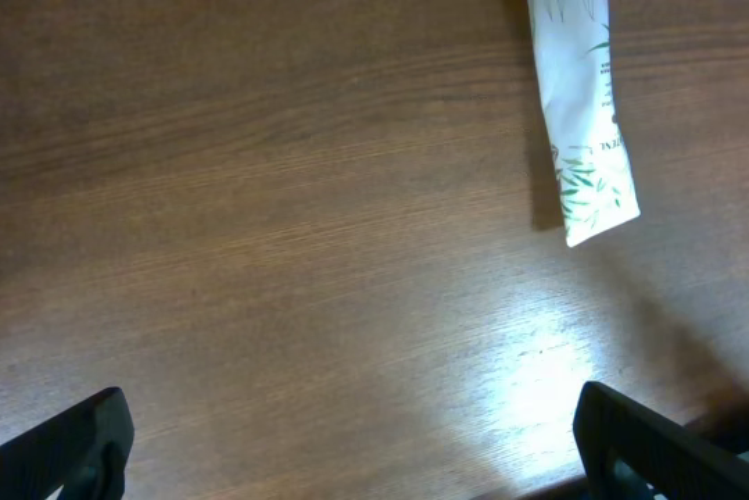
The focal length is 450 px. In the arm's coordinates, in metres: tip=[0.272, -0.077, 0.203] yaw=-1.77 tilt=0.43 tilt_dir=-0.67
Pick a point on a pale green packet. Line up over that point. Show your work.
Pale green packet: pixel (569, 21)
Spot straight below the gripper: (290, 276)
Error right in the image ≈ 0.191 m
Error up in the image ≈ 0.177 m
Image right, in the arm's axes = (cos(yaw), sin(yaw)) = (cos(-1.77), sin(-1.77)) = (-0.198, -0.980)
Image up, in the arm's axes = (-sin(yaw), cos(yaw)) = (0.980, -0.198)
Move = error right × image right + error up × image up = 0.191 × (-0.198, -0.980) + 0.177 × (0.980, -0.198) = (0.136, -0.222) m
Target = tip + move = (0.272, -0.077) + (0.136, -0.222) = (0.408, -0.299) m
Length of the move = √(0.136² + (-0.222)²) = 0.260 m
Lined up before moving (within 0.02 m)? 0.260 ≥ 0.02, so no
